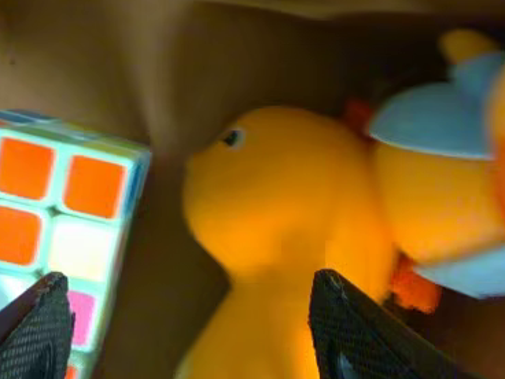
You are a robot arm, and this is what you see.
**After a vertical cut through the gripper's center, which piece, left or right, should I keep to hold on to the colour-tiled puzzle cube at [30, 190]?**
left

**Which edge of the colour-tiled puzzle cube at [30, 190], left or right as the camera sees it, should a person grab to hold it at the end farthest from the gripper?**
left

